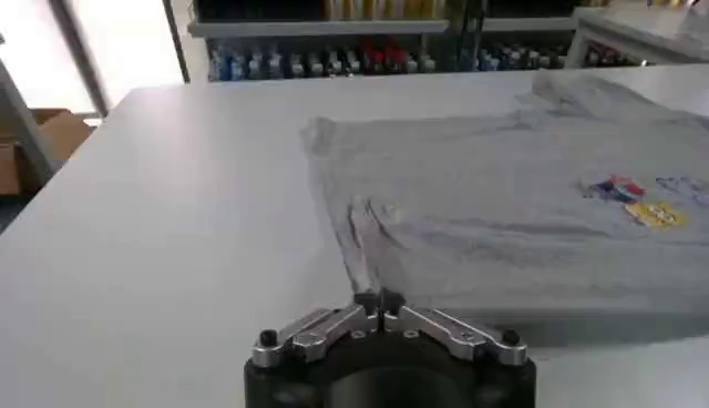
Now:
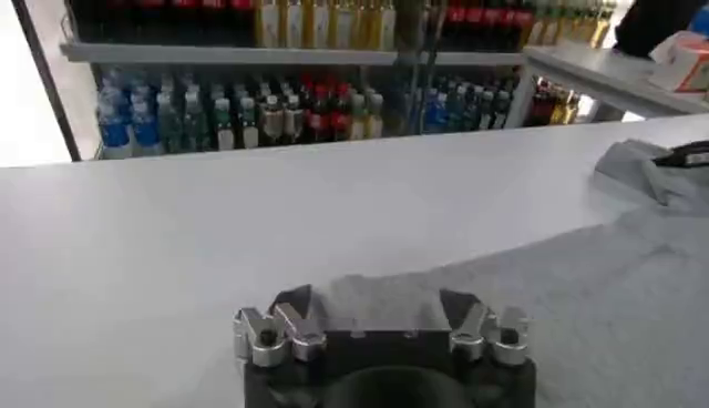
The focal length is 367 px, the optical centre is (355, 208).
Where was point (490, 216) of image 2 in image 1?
[424, 115]
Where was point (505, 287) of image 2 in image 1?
[406, 142]
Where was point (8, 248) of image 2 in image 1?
[166, 113]
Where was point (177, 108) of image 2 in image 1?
[263, 71]
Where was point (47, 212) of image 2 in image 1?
[181, 102]
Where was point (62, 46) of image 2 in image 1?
[188, 26]
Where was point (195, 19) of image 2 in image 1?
[279, 0]
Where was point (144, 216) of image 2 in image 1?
[225, 105]
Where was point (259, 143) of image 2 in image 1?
hidden
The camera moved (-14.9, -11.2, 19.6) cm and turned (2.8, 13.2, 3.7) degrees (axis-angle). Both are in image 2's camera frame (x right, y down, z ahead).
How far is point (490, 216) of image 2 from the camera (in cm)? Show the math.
Same point in image 1: (424, 115)
Lens distortion: small
Corrected for the turn = (424, 115) rotated by (-2.8, -13.2, -3.7) degrees = (333, 134)
Disparity in x = 333 - 490 = -157 px
Pixels from centre = 333 - 355 = -22 px
Depth = (focal length * move right - pixels from centre * move ahead) / disparity = (367 * (-14.9) - (-22) * 19.6) / (-157) = (-5468.3 - (-431.2)) / (-157) = -5037.1 / (-157) = 32.1 cm
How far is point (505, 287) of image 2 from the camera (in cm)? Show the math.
Same point in image 1: (406, 142)
Lens distortion: small
Corrected for the turn = (406, 142) rotated by (-2.8, -13.2, -3.7) degrees = (317, 160)
Disparity in x = 317 - 505 = -188 px
Pixels from centre = 317 - 355 = -38 px
Depth = (focal length * move right - pixels from centre * move ahead) / disparity = (367 * (-14.9) - (-38) * 19.6) / (-188) = (-5468.3 - (-744.8)) / (-188) = -4723.5 / (-188) = 25.1 cm
